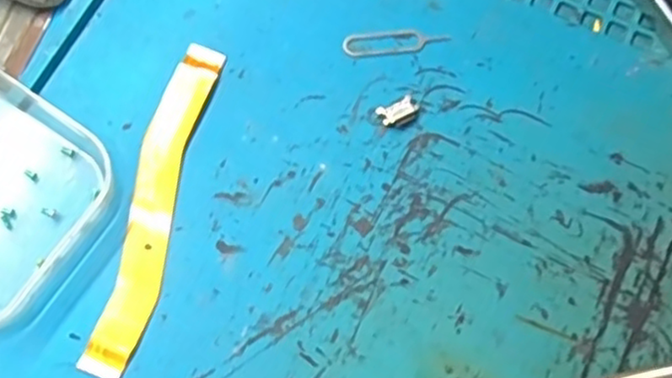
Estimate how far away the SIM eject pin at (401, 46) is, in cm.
20.7
